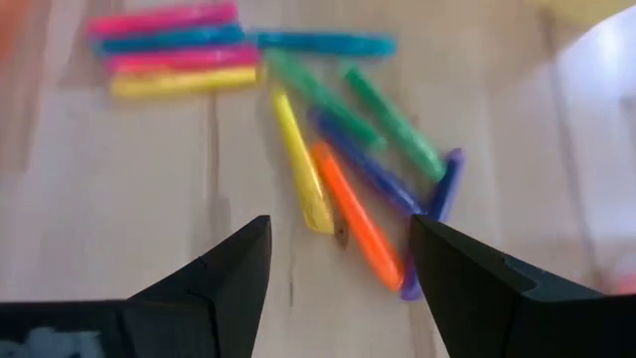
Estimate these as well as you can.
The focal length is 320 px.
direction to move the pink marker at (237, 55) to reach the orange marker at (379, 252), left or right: right
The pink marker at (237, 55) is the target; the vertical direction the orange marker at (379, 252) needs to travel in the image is up.
